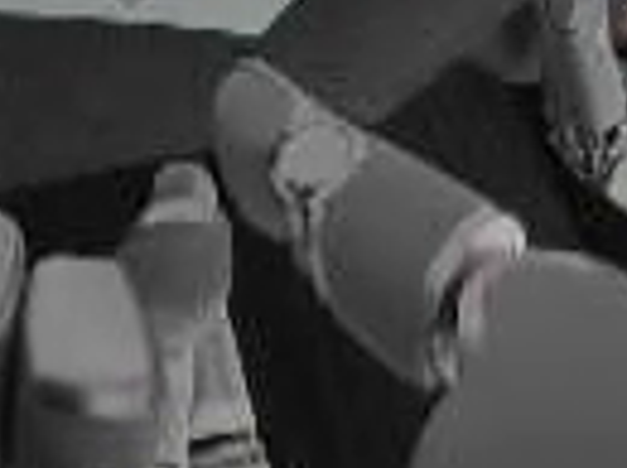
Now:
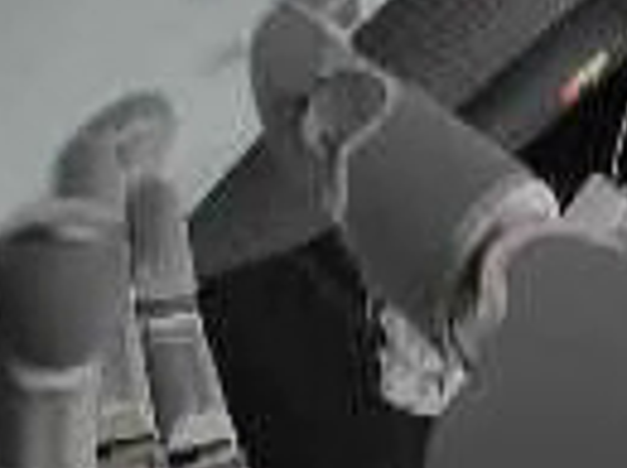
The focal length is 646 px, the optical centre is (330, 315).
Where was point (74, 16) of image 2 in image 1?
out of view
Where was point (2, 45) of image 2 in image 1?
out of view
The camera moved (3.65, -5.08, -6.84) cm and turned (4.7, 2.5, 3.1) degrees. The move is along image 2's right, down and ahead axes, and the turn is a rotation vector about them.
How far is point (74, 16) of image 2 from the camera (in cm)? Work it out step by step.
Match in image 1: out of view, so can't triangulate
Estimated depth ≈ 20.8 cm
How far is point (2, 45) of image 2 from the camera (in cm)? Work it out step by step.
Match in image 1: out of view, so can't triangulate
Estimated depth ≈ 19.4 cm
